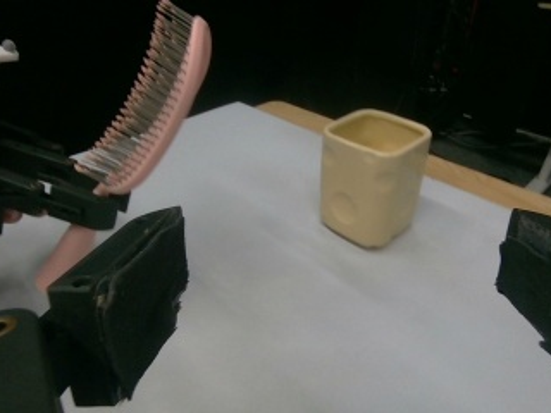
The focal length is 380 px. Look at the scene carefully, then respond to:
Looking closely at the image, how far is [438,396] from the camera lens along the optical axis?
24.7 cm

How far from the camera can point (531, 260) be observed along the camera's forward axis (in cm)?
7.8

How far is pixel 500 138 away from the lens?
1.747m

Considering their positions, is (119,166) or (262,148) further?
(262,148)

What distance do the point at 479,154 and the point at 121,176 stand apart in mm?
1931

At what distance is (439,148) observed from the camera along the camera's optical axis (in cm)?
185.1

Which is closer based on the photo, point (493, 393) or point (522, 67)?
point (493, 393)

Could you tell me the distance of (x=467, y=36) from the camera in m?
1.788

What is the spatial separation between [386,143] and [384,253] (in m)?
0.114

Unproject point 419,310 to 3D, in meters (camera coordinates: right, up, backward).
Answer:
(0.121, -0.087, -0.305)

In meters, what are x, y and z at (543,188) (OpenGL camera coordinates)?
(1.123, 0.076, -1.479)

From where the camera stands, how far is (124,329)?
69mm

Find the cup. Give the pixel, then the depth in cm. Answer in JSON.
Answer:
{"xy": [374, 178], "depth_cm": 31.3}

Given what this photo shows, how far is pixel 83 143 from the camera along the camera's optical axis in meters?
1.235

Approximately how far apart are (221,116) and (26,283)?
398mm

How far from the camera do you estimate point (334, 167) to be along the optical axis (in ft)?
1.121

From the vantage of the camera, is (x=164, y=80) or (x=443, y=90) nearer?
(x=164, y=80)

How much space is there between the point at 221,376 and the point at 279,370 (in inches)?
1.64
